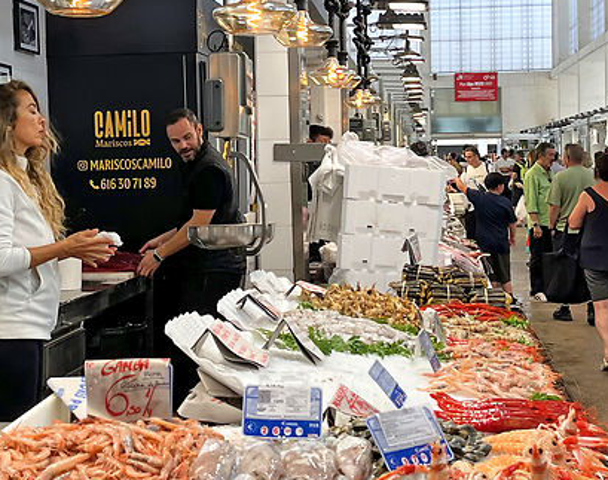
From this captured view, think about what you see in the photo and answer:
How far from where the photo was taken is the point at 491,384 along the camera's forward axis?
404 centimetres

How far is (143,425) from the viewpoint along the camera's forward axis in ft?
9.68

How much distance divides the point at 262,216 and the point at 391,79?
22535 mm

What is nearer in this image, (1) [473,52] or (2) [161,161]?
(2) [161,161]

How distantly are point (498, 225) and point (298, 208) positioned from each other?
3264 millimetres

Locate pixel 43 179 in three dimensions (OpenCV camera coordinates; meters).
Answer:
(-1.00, -0.23, 4.29)

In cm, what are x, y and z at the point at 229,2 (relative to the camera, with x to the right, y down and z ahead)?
(-34, -108, 506)

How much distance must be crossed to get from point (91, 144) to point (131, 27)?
1020mm

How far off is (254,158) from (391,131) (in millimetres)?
18521

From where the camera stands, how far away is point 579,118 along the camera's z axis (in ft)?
87.9

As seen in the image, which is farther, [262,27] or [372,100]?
[372,100]

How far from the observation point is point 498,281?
11.8 meters

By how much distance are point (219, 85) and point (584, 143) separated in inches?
783

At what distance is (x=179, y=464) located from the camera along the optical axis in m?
2.61

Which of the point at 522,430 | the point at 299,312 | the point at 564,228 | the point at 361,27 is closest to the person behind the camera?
the point at 522,430

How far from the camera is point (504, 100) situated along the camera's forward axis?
1598 inches

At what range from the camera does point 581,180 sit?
11.7 metres

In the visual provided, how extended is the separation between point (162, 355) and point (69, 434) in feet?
16.1

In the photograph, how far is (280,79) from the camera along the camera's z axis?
36.7 ft

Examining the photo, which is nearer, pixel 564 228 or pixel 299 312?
pixel 299 312

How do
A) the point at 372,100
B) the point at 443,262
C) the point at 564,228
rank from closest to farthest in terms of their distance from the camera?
1. the point at 443,262
2. the point at 564,228
3. the point at 372,100

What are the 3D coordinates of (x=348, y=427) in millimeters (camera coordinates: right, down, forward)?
(116, 490, 2984)

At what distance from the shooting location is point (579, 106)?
3410 cm
